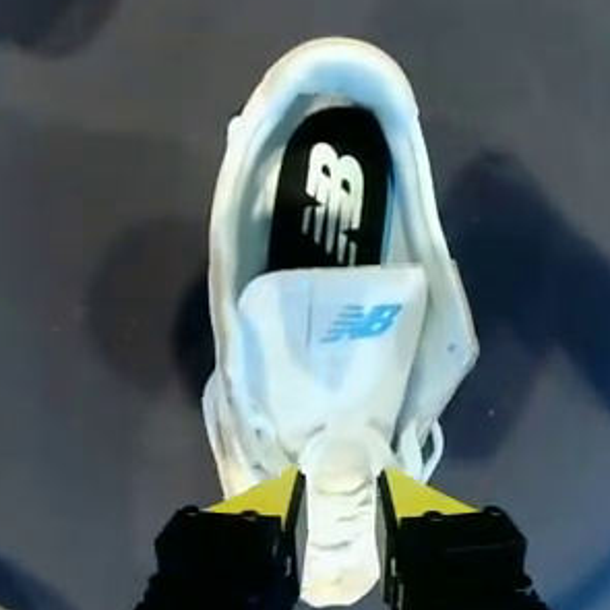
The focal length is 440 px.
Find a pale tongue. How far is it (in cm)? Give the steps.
Position in the image: (329, 338)
Opposite edges: (245, 366), (413, 359)
Span in the image = sqrt((413 - 245)**2 + (366 - 359)**2) = 168 px
Real span ~ 5.7 cm
Depth = focal length * real span / span in the image = 440 * 5.7 / 168 = 14.9 cm
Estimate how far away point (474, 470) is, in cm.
28.1
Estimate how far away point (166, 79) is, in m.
0.216
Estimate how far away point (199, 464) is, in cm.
24.6
